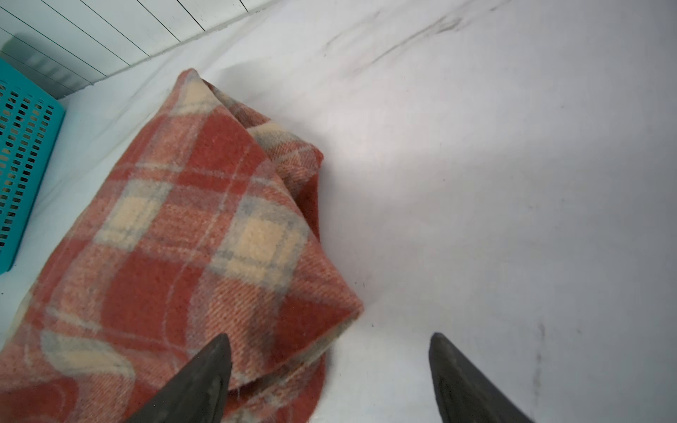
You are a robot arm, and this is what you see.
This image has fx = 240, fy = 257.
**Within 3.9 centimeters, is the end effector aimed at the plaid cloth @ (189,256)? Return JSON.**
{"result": false}

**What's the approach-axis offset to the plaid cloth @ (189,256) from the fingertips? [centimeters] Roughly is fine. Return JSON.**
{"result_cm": 5}

